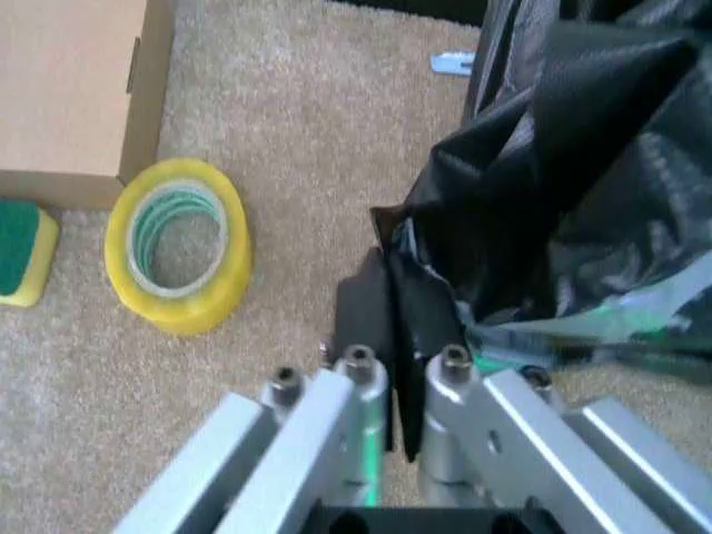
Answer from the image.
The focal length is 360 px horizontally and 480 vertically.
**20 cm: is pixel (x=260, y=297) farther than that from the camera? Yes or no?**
Yes.

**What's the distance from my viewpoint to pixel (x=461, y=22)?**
48 cm.

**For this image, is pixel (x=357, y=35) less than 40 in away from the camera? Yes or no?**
Yes.

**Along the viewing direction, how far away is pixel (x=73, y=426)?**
30 cm.

